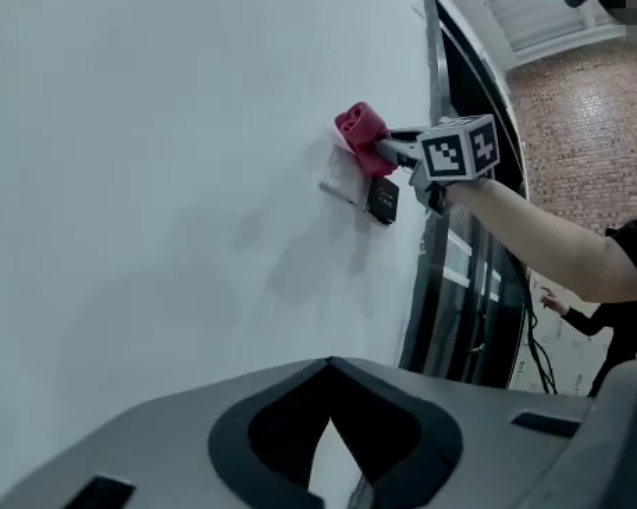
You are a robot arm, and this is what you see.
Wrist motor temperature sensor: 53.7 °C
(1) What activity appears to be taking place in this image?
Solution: A person appears to be using a hand-held gripper to handle items on a pale surface.
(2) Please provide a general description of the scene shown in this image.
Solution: The view shows a broad pale surface, with a hand-held gripper bearing black-and-white markers reaching in from the right. A brick wall and another dark-clothed figure are visible in the background. Part of a grey device with dark jaws occupies the bottom of the frame.
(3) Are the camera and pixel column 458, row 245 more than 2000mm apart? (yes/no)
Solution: no
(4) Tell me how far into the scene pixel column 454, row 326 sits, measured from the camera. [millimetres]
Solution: 1012
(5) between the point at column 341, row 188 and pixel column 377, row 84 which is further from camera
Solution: pixel column 377, row 84
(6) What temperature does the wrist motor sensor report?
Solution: The wrist motor sensor reports a temperature of 53.7 °C.
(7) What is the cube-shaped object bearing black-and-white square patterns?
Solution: It is a block of visual fiducial markers attached to the gripper.
